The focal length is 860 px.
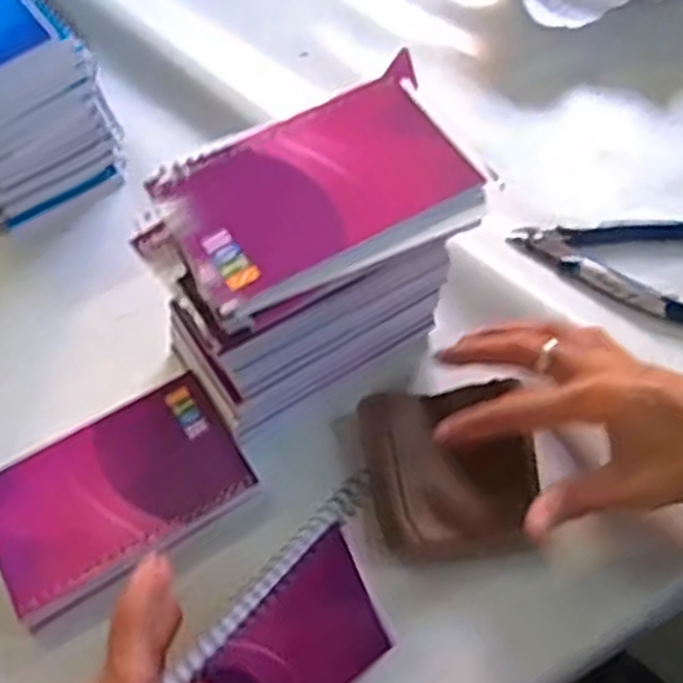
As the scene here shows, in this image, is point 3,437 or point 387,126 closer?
point 387,126

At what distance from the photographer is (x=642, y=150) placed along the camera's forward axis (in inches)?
22.27

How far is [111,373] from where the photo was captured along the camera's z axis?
1.665 feet

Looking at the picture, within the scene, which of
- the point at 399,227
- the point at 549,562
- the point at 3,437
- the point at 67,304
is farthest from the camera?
the point at 67,304

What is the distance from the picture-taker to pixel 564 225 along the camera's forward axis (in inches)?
21.07

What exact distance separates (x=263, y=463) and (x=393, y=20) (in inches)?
15.33

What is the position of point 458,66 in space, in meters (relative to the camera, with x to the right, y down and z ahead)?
(0.085, -0.199, 0.616)

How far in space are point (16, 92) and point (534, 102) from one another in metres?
0.340

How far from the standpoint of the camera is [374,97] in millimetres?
398

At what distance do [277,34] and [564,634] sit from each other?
0.465m

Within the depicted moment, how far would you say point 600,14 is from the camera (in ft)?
1.922

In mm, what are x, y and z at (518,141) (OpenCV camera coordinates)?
(119, -134, 574)

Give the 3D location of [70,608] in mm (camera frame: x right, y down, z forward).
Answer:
(-132, 130, 419)

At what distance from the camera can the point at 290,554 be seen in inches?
14.26

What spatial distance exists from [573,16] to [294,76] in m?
0.199

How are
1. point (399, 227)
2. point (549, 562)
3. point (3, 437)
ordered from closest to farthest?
point (399, 227)
point (549, 562)
point (3, 437)

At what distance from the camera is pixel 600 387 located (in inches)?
15.24

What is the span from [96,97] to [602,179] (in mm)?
327

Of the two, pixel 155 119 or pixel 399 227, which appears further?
pixel 155 119

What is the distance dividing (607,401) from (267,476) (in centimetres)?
17.7

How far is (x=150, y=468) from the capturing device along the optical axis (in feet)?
1.472

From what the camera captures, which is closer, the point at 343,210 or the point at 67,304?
the point at 343,210

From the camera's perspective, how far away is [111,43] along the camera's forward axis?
0.630 metres
